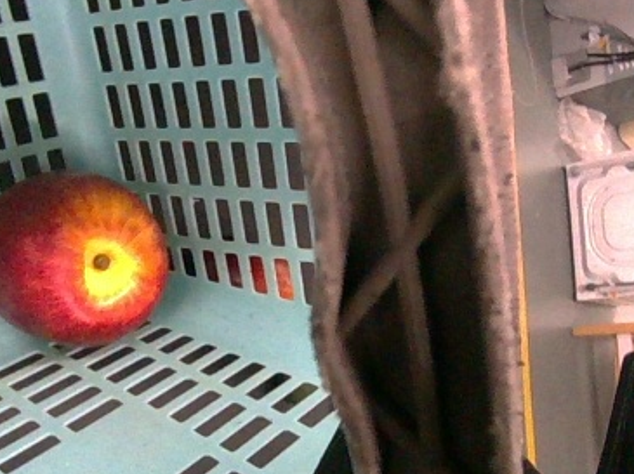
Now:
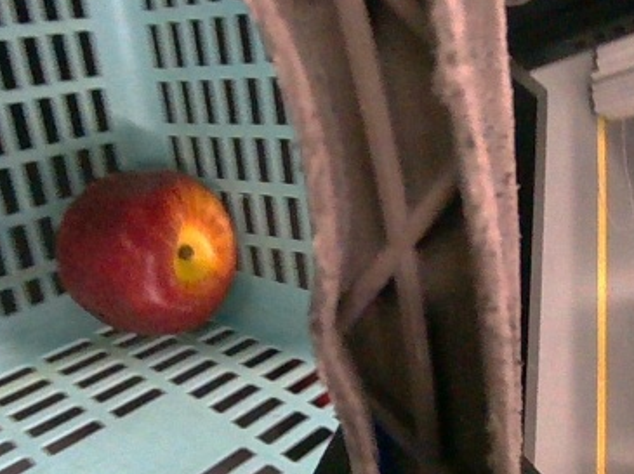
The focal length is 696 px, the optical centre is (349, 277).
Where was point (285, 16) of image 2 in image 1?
moved
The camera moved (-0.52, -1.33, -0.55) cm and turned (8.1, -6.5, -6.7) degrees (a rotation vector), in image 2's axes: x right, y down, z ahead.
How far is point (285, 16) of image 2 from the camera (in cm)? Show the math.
Same point in image 1: it moved, so can't triangulate
Depth by eye ≈ 6.8 cm
